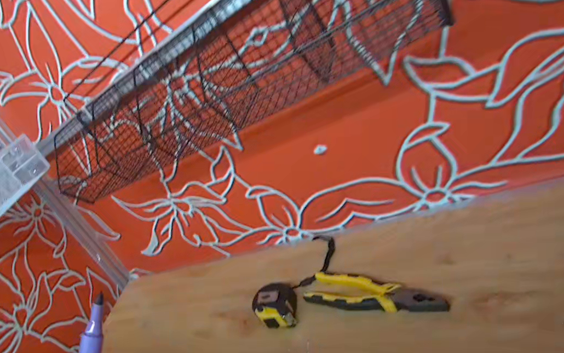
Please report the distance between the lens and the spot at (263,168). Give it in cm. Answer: It's roughly 66.9 centimeters from the lens.
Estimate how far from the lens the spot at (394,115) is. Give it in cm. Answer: Estimated at 58.0 centimeters.
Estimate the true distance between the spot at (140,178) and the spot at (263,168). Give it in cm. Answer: About 26.9 centimeters, straight-line.
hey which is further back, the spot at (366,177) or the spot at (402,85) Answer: the spot at (366,177)
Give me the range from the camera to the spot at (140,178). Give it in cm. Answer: It's 73.5 centimeters away.
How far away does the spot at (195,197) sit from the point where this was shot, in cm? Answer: Around 73.5 centimeters.
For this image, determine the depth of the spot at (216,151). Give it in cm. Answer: 66.7 centimeters from the camera.
